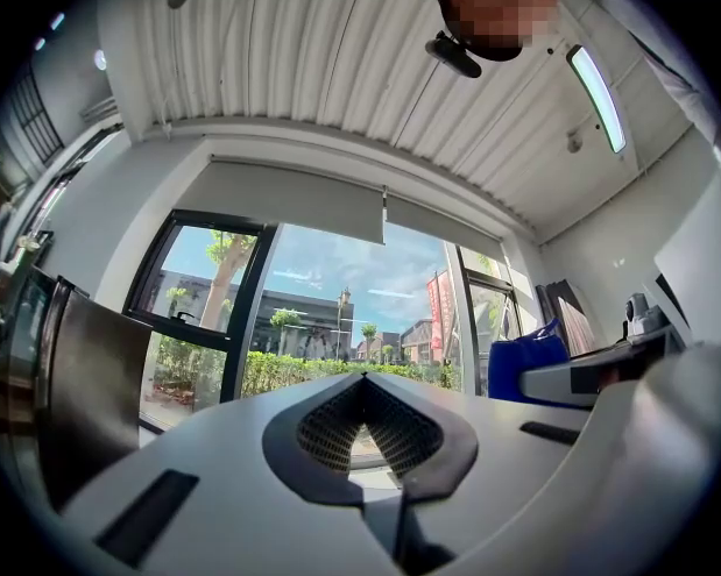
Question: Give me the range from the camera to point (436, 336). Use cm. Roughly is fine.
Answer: 134

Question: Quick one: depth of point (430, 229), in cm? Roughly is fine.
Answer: 159

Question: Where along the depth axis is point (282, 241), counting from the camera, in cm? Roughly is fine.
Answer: 121

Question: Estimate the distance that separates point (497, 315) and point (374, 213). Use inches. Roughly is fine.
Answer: 71

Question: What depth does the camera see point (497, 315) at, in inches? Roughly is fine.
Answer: 68

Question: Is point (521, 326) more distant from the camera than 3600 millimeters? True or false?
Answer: False.

